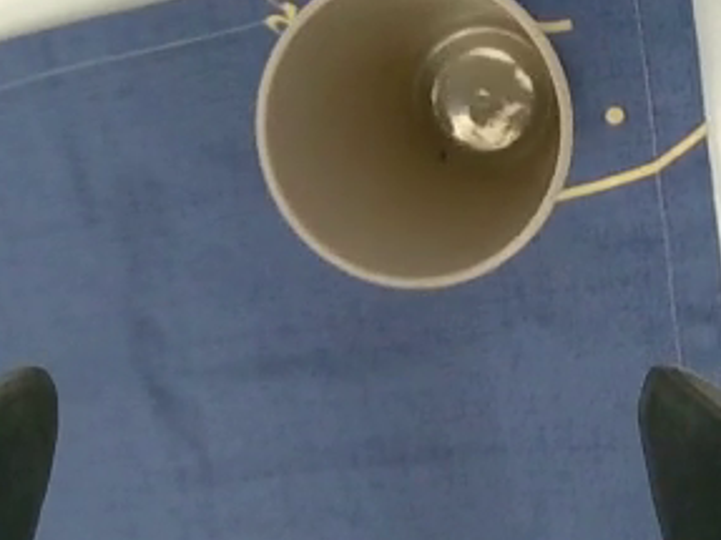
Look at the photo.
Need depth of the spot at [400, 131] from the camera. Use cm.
36.4 cm or so.
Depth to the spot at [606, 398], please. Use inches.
The depth is 15.3 in.
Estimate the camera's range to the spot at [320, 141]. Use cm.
Estimated at 30.3 cm.
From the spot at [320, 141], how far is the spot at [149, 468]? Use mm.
The distance is about 217 mm.
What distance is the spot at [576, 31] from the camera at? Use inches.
Close to 14.5 in.
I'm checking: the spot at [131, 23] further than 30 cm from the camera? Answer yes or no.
Yes
